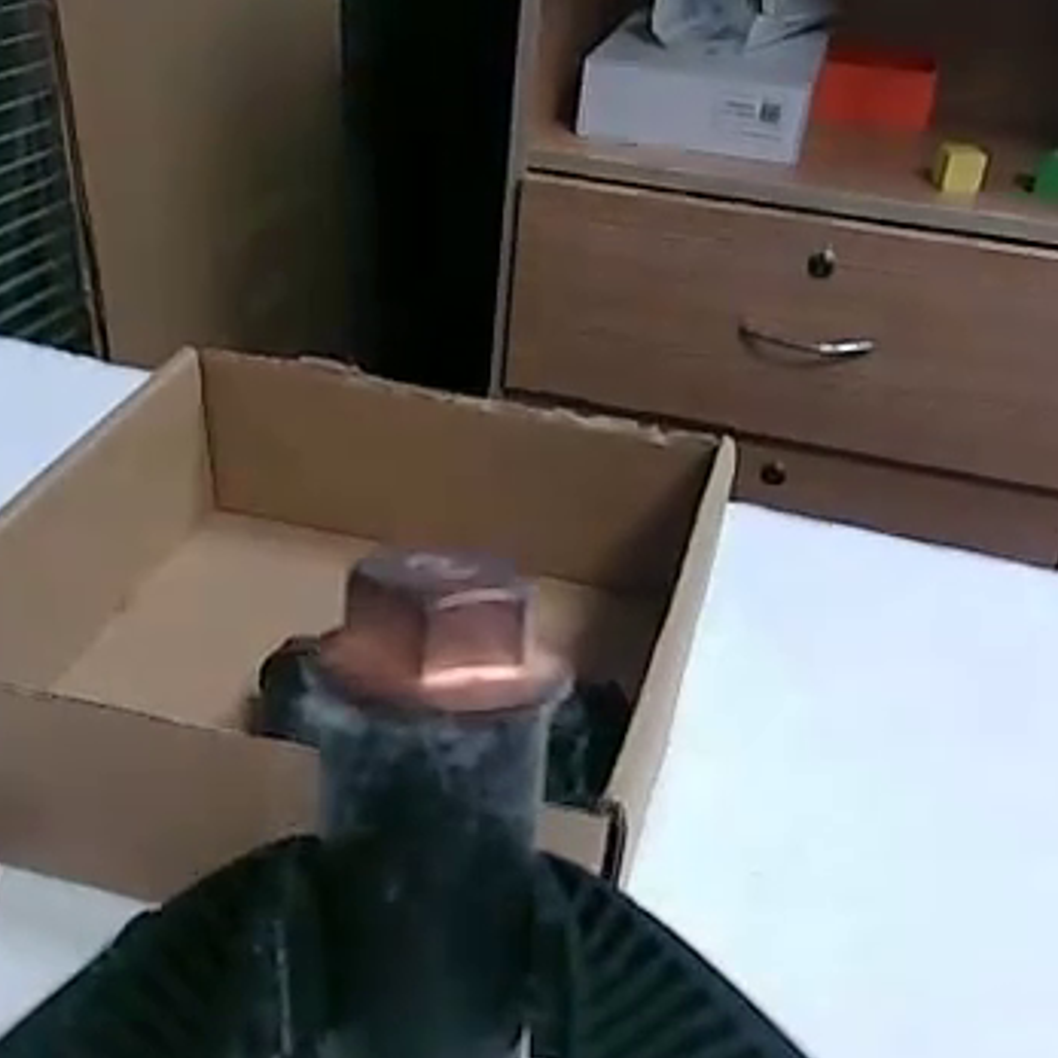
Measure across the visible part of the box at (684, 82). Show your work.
Actual size ≈ 18.0 cm
Edge pixels: (583, 70), (810, 98)
Size in pixels = √((810 - 583)² + (98 - 70)²) = 229 px
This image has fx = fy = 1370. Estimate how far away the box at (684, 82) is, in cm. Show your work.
Depth = focal length × actual size / size in pixels = 1370 × 18.0 / 229 = 107.7 cm
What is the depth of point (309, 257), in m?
1.45
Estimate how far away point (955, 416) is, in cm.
110.1
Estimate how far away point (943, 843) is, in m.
0.31
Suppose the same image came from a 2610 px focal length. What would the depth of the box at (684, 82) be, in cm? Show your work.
Depth = focal length × actual size / size in pixels = 2610 × 18.0 / 229 = 205.2 cm
